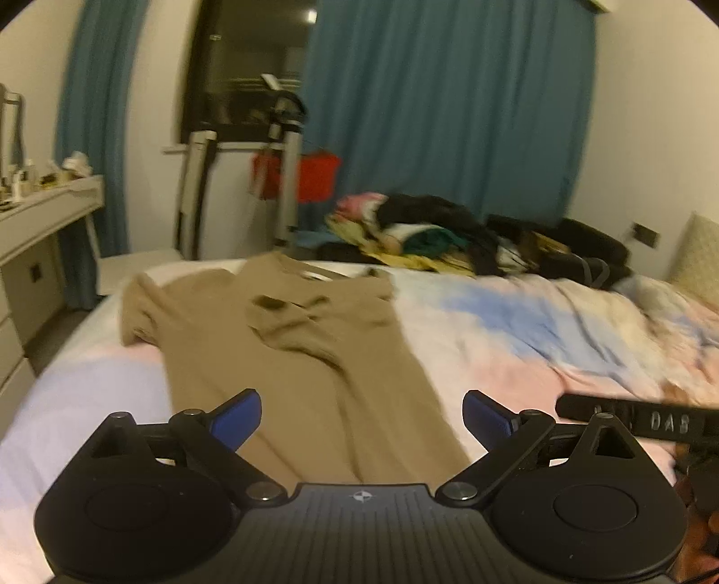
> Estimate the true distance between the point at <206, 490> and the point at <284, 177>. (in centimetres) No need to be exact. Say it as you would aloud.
one hundred thirteen centimetres
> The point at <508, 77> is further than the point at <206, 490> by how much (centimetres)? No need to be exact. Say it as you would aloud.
one hundred thirty-one centimetres
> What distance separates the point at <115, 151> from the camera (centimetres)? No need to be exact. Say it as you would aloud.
one hundred nineteen centimetres
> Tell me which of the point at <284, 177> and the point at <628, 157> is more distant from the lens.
the point at <628, 157>
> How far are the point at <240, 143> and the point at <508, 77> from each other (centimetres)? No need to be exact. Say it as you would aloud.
one hundred forty-four centimetres
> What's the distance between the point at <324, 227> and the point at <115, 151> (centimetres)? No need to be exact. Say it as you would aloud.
one hundred seventeen centimetres
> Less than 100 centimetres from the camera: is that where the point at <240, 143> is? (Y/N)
N
